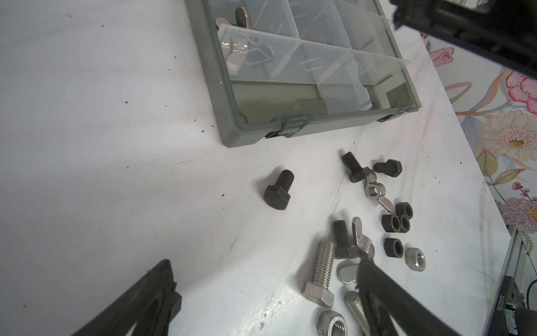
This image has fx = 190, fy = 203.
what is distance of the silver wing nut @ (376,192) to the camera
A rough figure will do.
240 mm
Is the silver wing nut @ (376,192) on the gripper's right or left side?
Right
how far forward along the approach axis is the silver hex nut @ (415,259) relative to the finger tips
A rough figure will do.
101 mm
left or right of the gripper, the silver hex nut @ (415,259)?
Right
